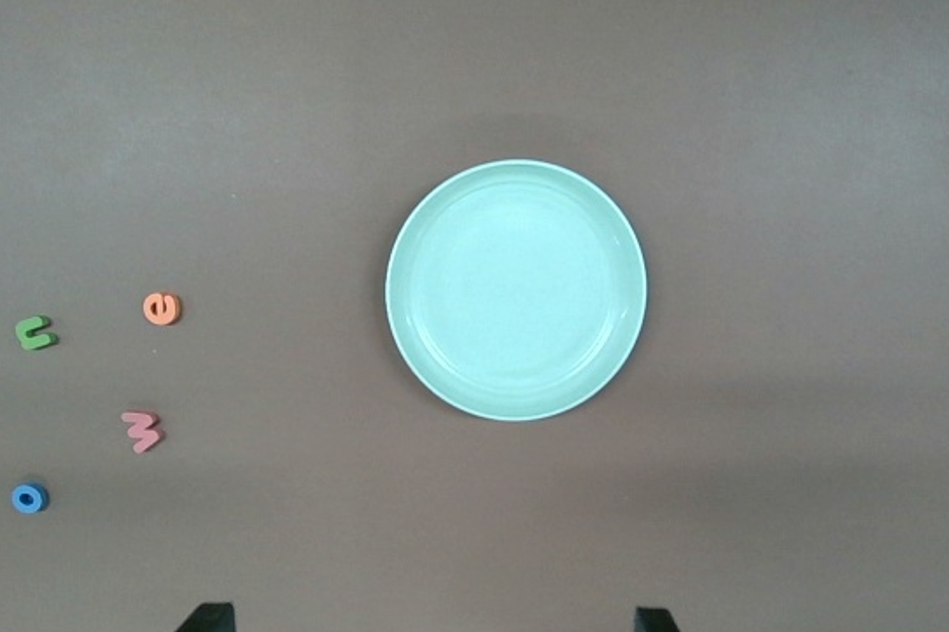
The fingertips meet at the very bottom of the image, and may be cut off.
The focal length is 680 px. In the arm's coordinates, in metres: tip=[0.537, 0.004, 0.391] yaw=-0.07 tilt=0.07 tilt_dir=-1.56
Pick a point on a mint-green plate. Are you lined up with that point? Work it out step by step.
Mint-green plate: at (513, 287)
Spot straight below the gripper: (464, 363)
Error right in the picture ≈ 0.040 m
Error up in the picture ≈ 0.059 m
Picture right, in the arm's axes = (cos(yaw), sin(yaw)) = (cos(-0.07), sin(-0.07)) = (0.998, -0.070)
Picture up, in the arm's axes = (-sin(yaw), cos(yaw)) = (0.070, 0.998)
Move = error right × picture right + error up × picture up = 0.040 × (0.998, -0.070) + 0.059 × (0.070, 0.998) = (0.044, 0.056) m
New position = tip + move = (0.537, 0.004) + (0.044, 0.056) = (0.581, 0.060) m
Length of the move = √(0.044² + 0.056²) = 0.071 m
Lined up (within 0.02 m)? 0.071 ≥ 0.02, so no
